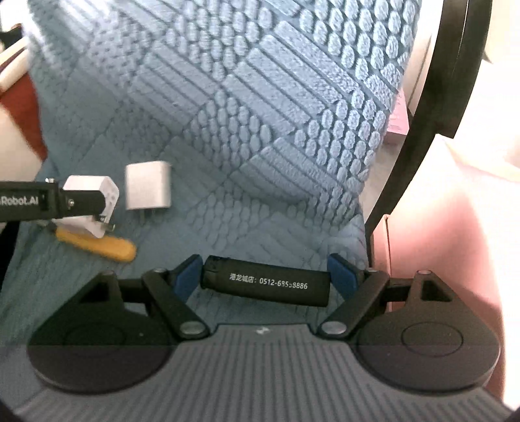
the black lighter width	1.8 centimeters
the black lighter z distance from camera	11.4 centimeters
